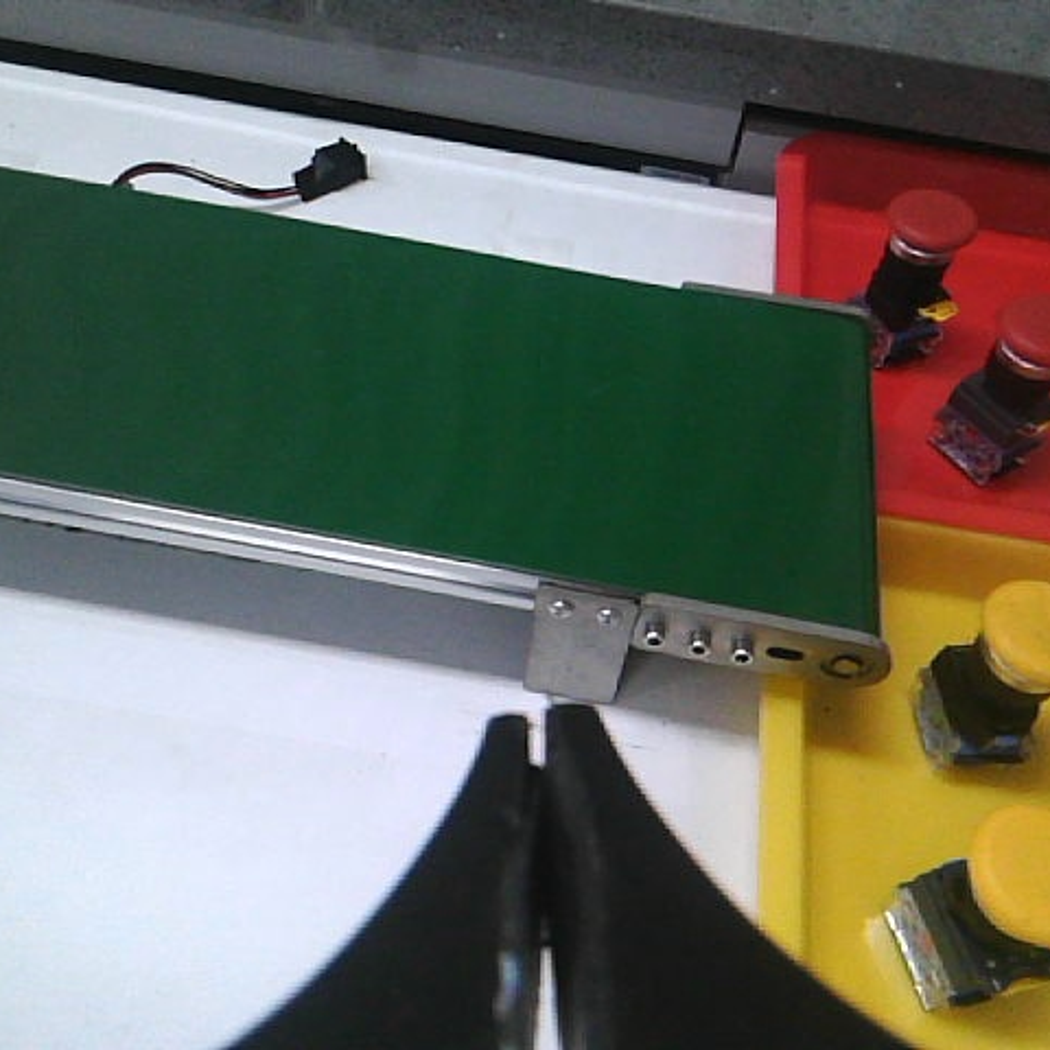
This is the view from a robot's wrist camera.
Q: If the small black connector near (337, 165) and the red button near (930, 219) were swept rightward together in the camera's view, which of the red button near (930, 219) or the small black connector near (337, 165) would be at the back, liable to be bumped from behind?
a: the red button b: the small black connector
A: b
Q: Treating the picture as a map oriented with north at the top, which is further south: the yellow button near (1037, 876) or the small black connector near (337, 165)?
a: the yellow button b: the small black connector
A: a
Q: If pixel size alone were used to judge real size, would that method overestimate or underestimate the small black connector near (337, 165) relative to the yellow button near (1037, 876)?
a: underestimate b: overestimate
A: a
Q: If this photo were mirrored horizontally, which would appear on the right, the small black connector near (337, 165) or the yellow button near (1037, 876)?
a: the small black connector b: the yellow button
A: a
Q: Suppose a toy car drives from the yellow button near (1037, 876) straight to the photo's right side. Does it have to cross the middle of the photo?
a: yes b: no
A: b
